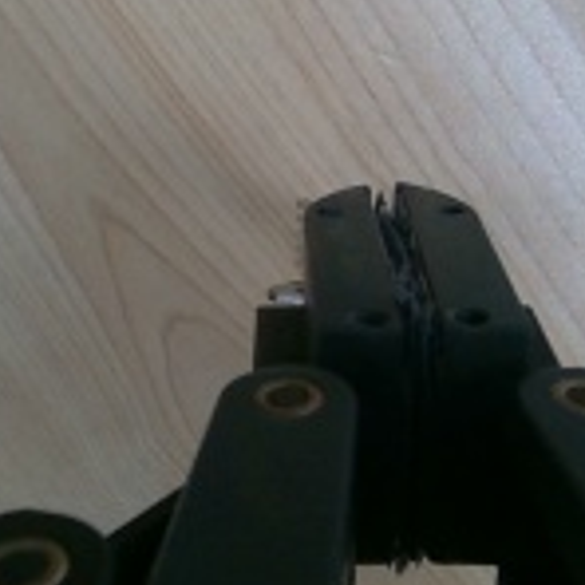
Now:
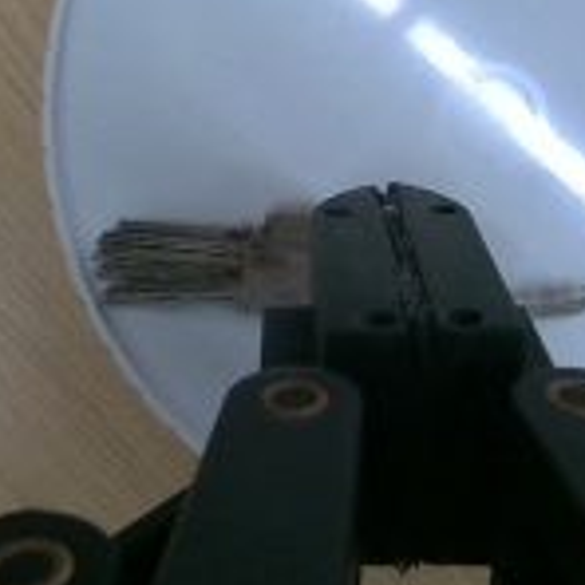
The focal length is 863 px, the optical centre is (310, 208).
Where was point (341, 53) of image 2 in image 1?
out of view
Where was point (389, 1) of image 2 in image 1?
out of view
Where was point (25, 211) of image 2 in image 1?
out of view
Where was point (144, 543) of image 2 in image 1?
on the gripper
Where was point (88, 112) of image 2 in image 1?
out of view
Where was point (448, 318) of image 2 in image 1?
on the gripper
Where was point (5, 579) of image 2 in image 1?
on the gripper
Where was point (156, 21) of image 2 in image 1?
out of view
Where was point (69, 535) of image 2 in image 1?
on the gripper
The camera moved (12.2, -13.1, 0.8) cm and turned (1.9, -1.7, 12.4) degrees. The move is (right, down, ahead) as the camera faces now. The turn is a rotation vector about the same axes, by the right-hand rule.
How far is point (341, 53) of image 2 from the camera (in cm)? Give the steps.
Same point in image 1: out of view, so can't triangulate
Depth ≈ 16.9 cm
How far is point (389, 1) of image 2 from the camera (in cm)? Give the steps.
Same point in image 1: out of view, so can't triangulate
Depth ≈ 16.9 cm
